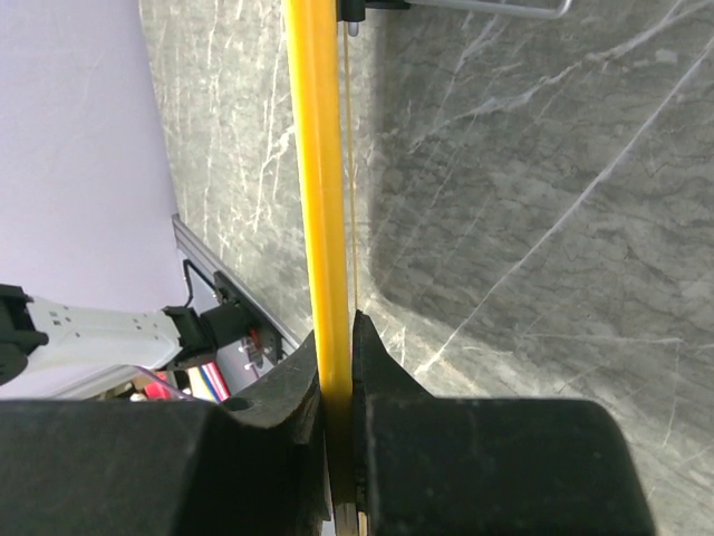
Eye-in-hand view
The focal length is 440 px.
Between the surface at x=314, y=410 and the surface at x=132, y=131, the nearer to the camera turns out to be the surface at x=314, y=410.
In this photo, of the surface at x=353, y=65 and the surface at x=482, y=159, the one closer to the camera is the surface at x=482, y=159.
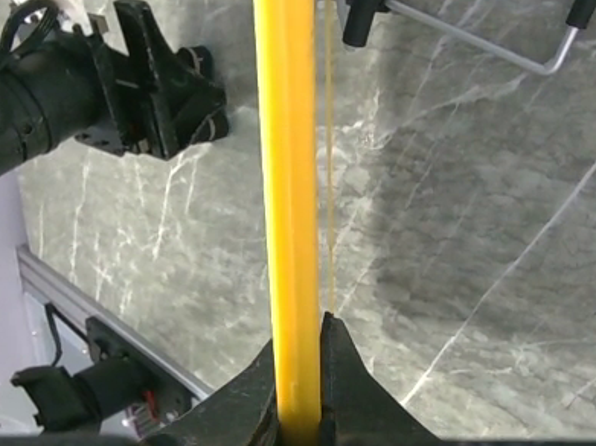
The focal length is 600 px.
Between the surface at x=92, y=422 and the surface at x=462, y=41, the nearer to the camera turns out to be the surface at x=462, y=41.
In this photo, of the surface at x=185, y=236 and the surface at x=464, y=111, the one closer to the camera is the surface at x=464, y=111.
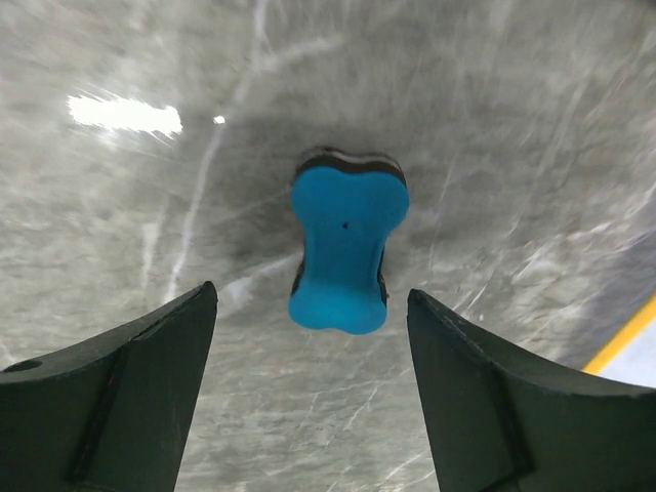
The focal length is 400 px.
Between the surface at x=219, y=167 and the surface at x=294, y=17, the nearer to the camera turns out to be the surface at x=294, y=17.
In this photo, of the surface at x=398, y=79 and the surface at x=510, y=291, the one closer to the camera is the surface at x=398, y=79.
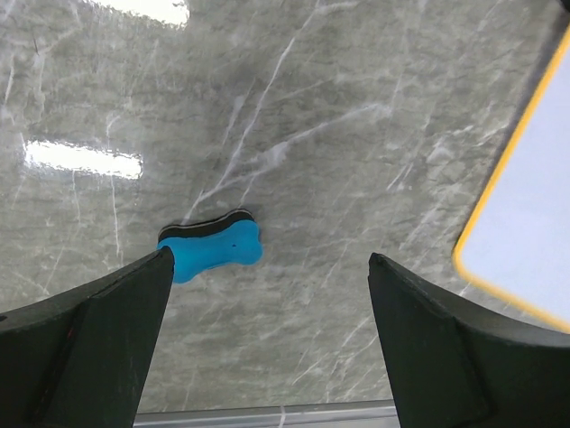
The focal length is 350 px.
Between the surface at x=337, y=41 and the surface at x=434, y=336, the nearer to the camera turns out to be the surface at x=434, y=336.
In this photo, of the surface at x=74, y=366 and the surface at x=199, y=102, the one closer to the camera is the surface at x=74, y=366.
